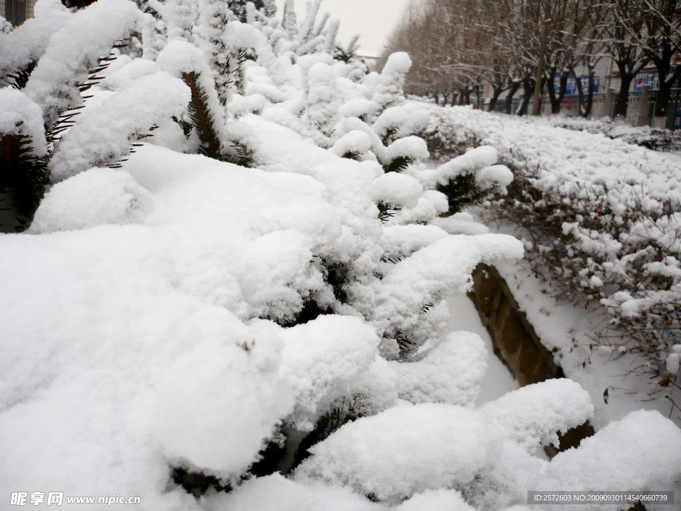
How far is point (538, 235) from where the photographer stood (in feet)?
12.9

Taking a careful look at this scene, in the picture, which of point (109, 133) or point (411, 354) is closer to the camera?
point (109, 133)

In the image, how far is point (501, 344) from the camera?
143 inches

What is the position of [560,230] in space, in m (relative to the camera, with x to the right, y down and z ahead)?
(2.23, -0.25, 3.83)

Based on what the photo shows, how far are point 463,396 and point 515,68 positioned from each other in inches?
830

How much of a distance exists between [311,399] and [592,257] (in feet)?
10.3

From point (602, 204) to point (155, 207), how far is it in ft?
12.1

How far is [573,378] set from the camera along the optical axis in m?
2.65

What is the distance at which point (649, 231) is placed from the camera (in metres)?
2.80

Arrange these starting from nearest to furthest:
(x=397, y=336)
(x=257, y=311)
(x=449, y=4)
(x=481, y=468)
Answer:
(x=481, y=468) < (x=257, y=311) < (x=397, y=336) < (x=449, y=4)

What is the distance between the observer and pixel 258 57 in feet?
18.2

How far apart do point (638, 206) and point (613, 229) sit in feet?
0.93

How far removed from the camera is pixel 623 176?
4.01 meters

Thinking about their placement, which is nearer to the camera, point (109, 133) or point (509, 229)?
point (109, 133)

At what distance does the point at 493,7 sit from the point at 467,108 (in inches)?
207

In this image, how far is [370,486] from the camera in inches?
27.7

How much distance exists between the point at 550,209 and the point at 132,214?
3962 mm

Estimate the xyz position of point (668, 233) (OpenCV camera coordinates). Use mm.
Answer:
(2370, -156, 2736)

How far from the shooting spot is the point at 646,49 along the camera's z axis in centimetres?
1061

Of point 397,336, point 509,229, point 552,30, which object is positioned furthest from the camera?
point 552,30

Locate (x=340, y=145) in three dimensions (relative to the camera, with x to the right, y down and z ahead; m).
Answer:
(0.00, -0.52, 1.80)

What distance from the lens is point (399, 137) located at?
2639 millimetres

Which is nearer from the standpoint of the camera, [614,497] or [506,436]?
[614,497]
